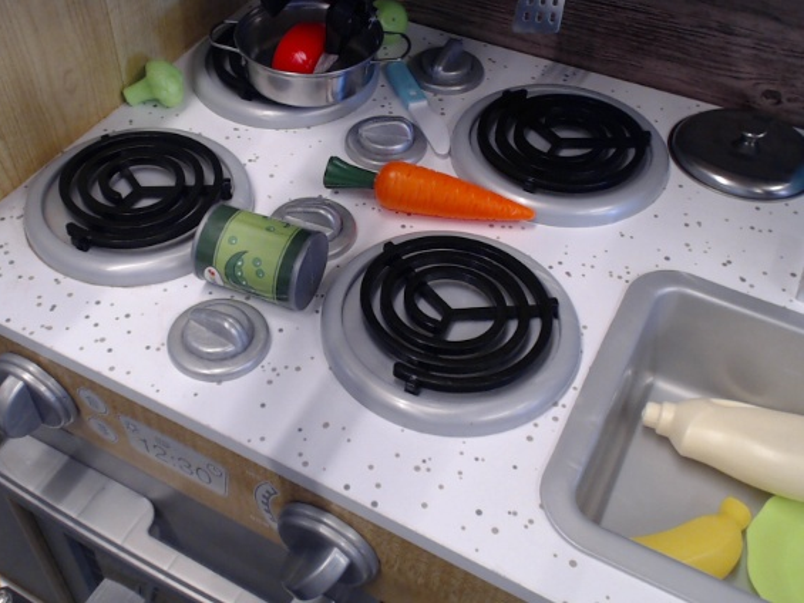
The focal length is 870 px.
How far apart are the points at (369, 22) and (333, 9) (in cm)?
2.3
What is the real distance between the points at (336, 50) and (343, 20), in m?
0.036
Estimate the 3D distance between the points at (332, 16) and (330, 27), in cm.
1.2
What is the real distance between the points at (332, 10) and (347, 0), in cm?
1.1
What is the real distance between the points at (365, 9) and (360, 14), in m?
0.005
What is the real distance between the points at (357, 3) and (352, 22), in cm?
1.3
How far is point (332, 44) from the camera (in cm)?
56.1
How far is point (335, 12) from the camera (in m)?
0.528
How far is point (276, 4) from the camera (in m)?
0.586
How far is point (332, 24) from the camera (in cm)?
54.1
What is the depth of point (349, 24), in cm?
53.6
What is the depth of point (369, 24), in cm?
53.4
